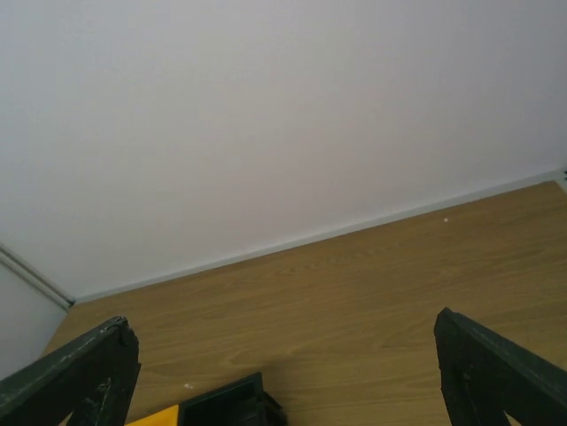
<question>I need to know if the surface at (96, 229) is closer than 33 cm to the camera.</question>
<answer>nope</answer>
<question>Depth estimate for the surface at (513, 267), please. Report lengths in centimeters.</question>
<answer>approx. 47.9 cm</answer>
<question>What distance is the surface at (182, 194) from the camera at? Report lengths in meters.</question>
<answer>approx. 0.665 m</answer>
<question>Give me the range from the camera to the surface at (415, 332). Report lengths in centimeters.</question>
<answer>approx. 47.0 cm</answer>
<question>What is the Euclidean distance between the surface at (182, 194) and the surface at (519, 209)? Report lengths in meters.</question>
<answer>approx. 0.581 m</answer>
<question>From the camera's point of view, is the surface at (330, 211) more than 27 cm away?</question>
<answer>yep</answer>
